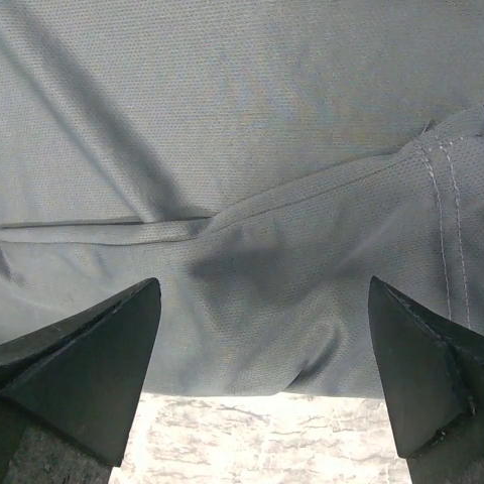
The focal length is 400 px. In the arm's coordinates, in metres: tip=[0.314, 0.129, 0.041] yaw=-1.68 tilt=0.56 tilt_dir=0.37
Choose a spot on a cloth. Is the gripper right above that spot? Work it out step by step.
Cloth: at (262, 156)
Spot straight below the gripper: (281, 260)
Offset right in the image ≈ -0.009 m
Offset up in the image ≈ 0.044 m
Image right, in the arm's axes = (cos(yaw), sin(yaw)) = (cos(-1.68), sin(-1.68)) = (-0.109, -0.994)
Image up, in the arm's axes = (-sin(yaw), cos(yaw)) = (0.994, -0.109)
Move = offset right × image right + offset up × image up = -0.009 × (-0.109, -0.994) + 0.044 × (0.994, -0.109) = (0.045, 0.004) m
New position = tip + move = (0.314, 0.129) + (0.045, 0.004) = (0.359, 0.133) m
Length of the move = √(0.045² + 0.004²) = 0.045 m
Lined up (within 0.02 m)? 0.045 ≥ 0.02, so no
